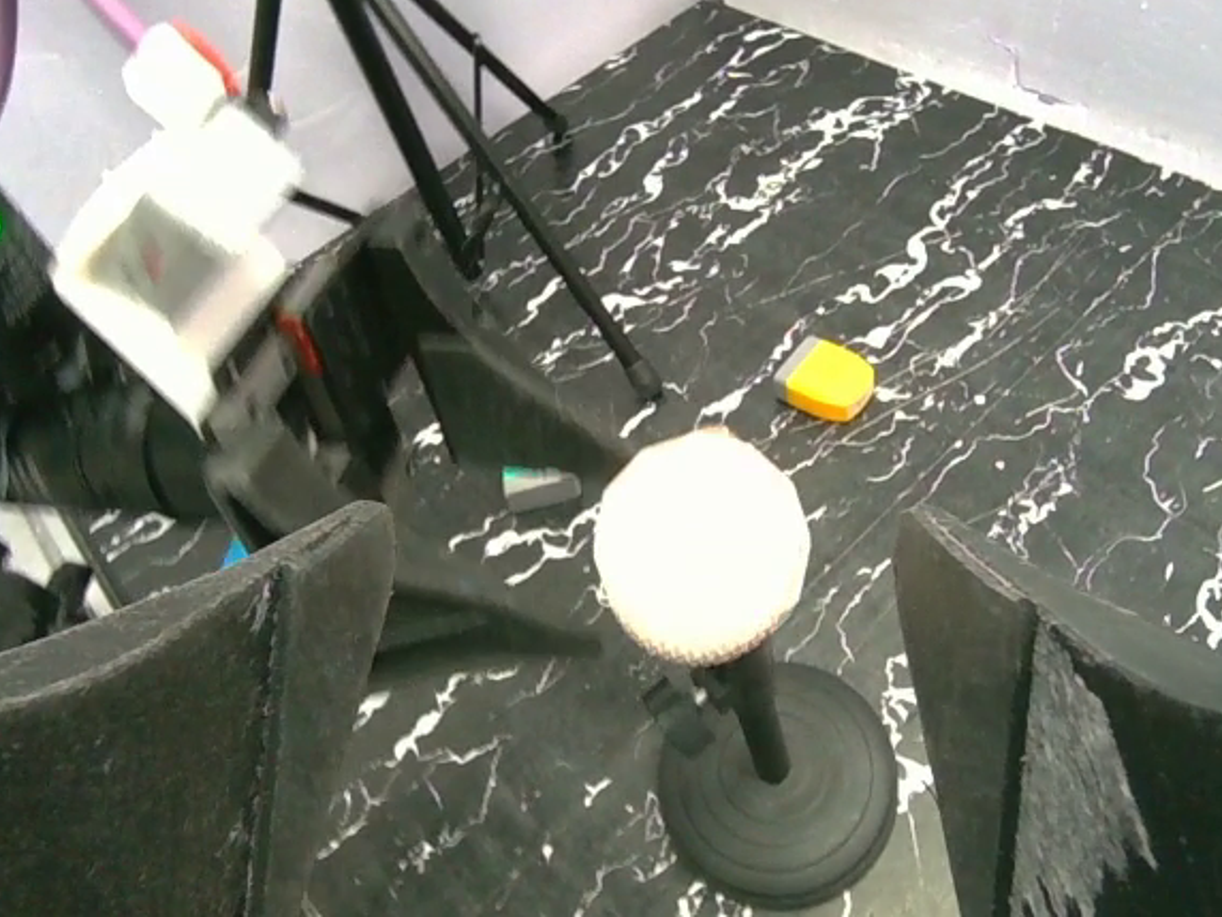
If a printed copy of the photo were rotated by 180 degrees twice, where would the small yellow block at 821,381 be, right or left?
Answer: right
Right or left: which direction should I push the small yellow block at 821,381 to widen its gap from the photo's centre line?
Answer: right
